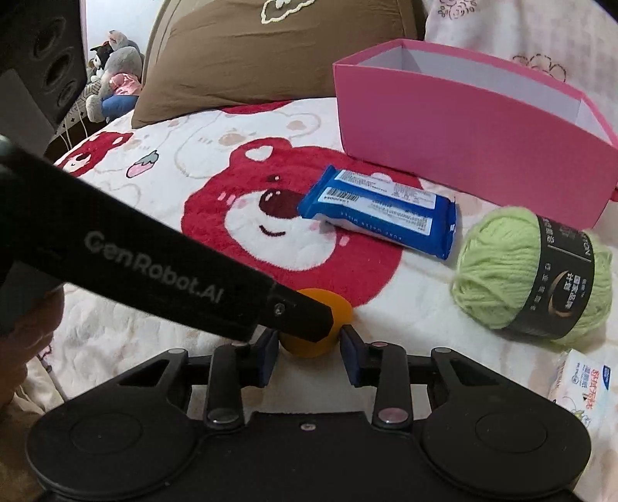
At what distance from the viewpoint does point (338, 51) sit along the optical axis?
360mm

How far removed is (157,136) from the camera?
468 millimetres

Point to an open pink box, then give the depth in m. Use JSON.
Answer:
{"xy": [464, 147], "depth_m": 0.212}

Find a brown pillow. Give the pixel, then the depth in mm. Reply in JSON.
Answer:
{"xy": [251, 58], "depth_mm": 408}

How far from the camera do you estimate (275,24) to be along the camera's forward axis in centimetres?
37.1

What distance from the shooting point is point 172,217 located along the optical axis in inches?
10.75

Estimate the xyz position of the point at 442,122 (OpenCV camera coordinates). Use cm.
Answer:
(11.7, -12.6, 20.7)

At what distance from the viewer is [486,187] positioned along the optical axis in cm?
22.6

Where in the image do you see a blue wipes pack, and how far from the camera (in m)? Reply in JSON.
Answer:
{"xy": [379, 212], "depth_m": 0.210}

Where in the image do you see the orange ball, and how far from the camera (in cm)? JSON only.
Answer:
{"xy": [342, 309], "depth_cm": 16.2}

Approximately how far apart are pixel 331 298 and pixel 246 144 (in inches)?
11.36

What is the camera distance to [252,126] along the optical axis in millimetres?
402

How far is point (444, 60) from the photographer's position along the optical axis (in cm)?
29.4

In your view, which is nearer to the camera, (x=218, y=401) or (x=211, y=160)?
(x=218, y=401)

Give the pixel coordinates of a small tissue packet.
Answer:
(583, 386)

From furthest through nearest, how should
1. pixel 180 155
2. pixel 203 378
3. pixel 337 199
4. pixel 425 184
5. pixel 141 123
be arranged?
pixel 141 123, pixel 180 155, pixel 425 184, pixel 337 199, pixel 203 378

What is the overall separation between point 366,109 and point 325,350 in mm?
222

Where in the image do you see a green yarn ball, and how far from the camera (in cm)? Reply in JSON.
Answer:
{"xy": [514, 270], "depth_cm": 12.0}

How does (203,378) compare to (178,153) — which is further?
(178,153)

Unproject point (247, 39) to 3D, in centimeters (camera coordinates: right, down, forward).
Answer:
(-11.3, -42.2, 40.0)

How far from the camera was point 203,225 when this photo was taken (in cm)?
25.6

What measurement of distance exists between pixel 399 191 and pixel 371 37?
0.307 meters

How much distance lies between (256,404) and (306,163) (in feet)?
0.817
